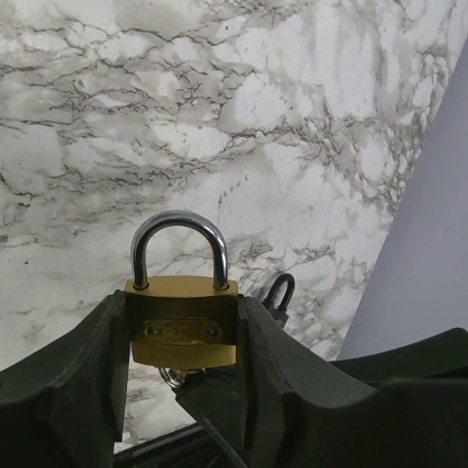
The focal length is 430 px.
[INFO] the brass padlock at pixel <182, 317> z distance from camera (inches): 5.3
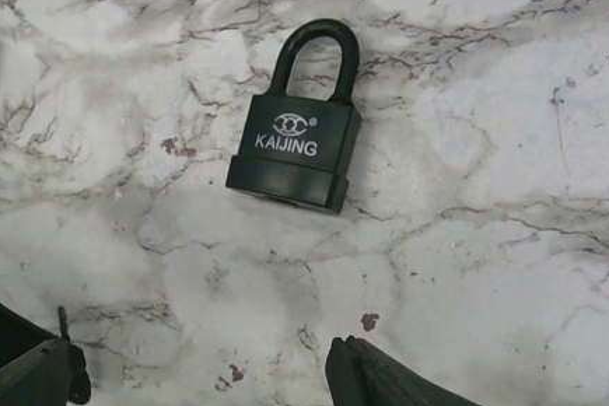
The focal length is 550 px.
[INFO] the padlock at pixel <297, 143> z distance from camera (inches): 9.9
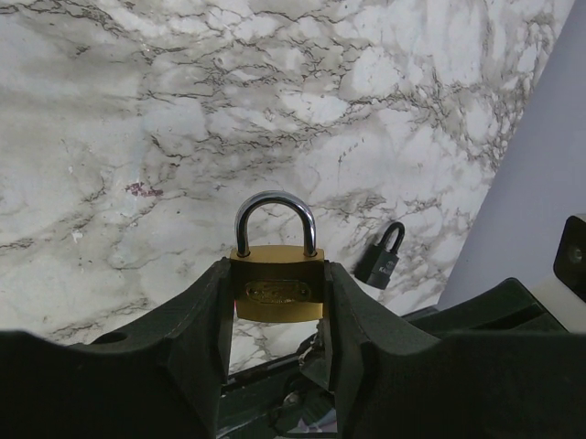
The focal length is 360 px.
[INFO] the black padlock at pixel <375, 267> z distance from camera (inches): 17.5
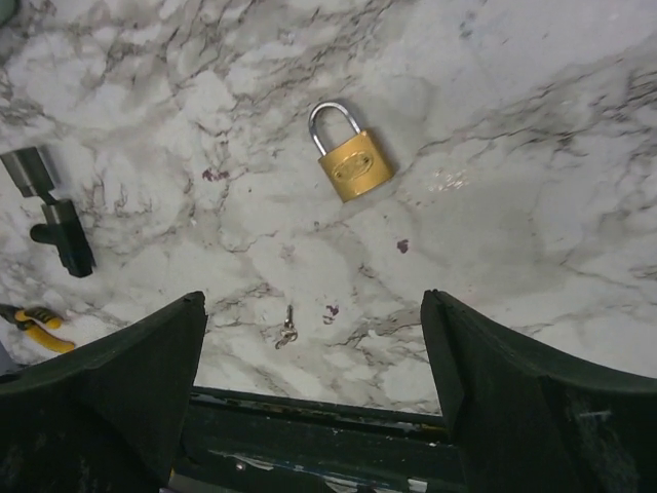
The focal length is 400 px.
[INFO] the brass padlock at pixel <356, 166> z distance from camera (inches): 9.2
